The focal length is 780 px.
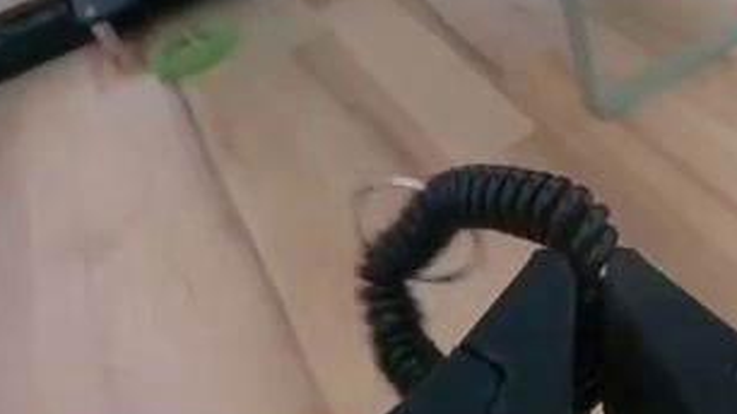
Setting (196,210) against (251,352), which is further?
(196,210)

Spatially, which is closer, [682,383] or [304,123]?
[682,383]

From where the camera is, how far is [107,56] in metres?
0.55

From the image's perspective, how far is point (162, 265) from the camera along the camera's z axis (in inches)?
14.69

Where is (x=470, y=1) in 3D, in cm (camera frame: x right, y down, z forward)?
(6.2, -12.3, 45.7)

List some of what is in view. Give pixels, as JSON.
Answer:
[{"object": "black coiled band", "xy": [485, 217]}]

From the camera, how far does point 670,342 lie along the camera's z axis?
73 millimetres

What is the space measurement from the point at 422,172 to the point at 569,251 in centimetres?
25.4

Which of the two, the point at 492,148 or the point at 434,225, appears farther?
the point at 492,148

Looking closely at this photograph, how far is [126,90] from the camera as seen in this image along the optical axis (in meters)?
0.51

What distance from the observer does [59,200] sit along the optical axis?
17.33 inches

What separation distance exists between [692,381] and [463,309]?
230 mm

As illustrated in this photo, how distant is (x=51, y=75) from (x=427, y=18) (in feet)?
0.85

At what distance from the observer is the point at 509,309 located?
8.3 centimetres

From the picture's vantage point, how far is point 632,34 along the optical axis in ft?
1.25

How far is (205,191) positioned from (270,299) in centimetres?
9.3

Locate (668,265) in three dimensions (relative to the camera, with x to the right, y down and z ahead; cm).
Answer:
(10.9, 2.2, 27.3)

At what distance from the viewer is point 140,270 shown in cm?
37.6
